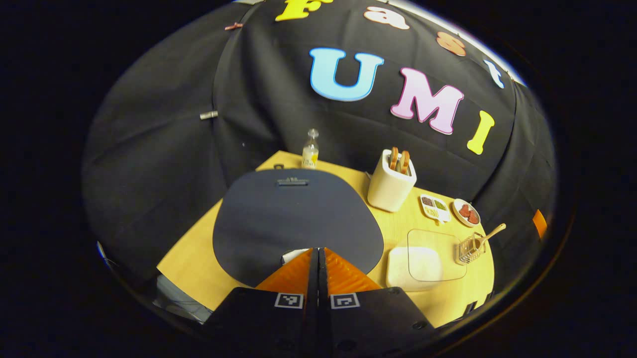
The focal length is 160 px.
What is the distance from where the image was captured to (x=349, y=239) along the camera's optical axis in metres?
0.17

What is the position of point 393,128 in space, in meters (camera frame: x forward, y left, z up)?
(0.635, -0.342, 0.283)

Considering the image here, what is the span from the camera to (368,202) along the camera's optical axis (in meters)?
0.55

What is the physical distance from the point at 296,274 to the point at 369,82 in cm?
76.1

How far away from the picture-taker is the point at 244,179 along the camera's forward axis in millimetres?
240

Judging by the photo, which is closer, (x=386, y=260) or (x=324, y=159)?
(x=386, y=260)

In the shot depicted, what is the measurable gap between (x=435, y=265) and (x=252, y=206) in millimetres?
489

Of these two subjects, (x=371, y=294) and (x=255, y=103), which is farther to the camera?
(x=255, y=103)

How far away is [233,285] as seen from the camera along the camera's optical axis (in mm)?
237

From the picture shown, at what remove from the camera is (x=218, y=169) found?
84.4cm

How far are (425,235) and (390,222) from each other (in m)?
0.14

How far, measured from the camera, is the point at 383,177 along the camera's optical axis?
18.34 inches

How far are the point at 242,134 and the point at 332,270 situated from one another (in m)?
0.89

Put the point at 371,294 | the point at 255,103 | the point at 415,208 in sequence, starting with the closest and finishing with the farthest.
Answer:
the point at 371,294
the point at 415,208
the point at 255,103

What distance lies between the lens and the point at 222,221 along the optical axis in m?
0.17

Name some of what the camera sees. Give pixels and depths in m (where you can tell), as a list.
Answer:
- dark rice cooker [296,219]: 0.192 m
- holder [468,248]

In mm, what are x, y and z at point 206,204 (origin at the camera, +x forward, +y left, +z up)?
(793, 697, -153)

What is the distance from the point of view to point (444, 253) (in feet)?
1.08
